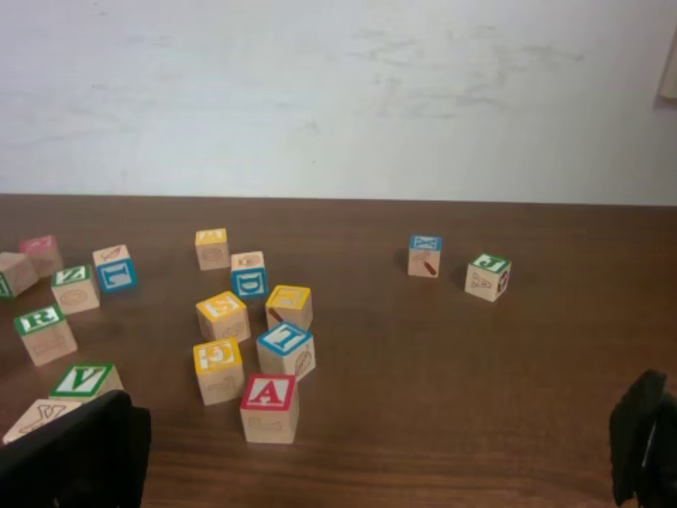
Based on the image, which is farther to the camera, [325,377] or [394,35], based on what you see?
[394,35]

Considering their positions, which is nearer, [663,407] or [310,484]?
[663,407]

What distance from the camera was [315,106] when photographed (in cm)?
57.6

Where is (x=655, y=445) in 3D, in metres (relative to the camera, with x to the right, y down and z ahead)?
(0.058, 0.035, 0.080)

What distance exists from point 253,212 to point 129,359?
10.96 inches

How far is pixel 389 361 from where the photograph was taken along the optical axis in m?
0.35

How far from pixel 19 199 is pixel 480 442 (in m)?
0.68

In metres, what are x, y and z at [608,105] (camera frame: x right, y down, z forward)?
(0.331, -0.182, 0.541)

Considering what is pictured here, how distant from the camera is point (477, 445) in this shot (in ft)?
0.94

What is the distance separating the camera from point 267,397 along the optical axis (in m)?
0.29

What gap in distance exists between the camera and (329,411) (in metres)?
0.32

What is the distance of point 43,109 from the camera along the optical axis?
0.61 meters

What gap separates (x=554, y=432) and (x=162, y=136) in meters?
0.56

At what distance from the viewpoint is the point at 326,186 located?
2.067 feet

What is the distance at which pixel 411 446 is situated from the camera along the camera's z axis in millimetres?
287

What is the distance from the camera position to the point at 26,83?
1.951ft

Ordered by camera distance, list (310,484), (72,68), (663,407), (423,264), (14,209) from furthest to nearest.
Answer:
(14,209), (72,68), (423,264), (310,484), (663,407)

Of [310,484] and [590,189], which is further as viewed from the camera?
[590,189]

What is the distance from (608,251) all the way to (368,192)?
0.994 feet

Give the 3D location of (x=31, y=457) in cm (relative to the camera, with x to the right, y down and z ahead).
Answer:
(-4.4, 2.9, 6.8)

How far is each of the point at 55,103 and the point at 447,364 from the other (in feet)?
1.93

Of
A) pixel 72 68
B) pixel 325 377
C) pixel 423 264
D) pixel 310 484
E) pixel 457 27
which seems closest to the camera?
pixel 310 484

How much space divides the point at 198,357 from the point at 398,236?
11.43 inches
